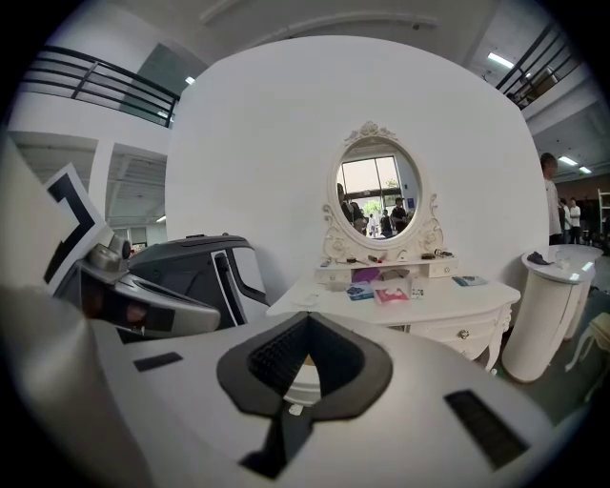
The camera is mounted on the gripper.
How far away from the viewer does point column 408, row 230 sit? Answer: 666 millimeters
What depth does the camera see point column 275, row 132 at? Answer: 800 millimeters
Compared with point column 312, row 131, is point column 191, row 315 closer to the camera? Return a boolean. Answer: True
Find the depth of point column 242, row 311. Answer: 551 millimeters
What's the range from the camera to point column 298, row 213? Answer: 828 millimeters
